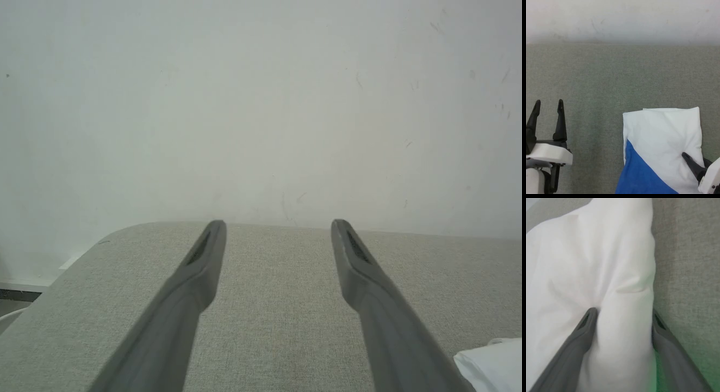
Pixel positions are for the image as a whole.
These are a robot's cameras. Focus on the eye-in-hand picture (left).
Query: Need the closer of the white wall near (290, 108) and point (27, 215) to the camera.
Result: white wall near (290, 108)
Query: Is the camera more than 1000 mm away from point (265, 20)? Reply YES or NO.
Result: NO.
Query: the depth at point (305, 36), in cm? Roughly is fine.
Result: 44
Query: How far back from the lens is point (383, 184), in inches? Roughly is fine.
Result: 21
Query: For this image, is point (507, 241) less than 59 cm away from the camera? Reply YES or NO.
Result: YES.
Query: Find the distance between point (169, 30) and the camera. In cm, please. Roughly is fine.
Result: 47
